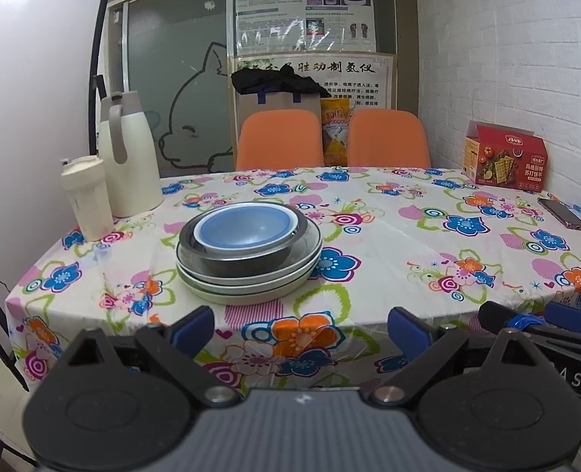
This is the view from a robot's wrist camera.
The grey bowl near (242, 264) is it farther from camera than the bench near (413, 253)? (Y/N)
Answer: N.
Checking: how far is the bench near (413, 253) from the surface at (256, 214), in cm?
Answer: 21.4 cm.
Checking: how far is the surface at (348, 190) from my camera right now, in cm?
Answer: 60.3 cm.
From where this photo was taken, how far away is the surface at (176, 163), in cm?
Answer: 174.8 cm.
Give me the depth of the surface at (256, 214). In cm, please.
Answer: 36.0 cm.
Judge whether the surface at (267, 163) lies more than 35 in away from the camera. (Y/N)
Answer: Y.
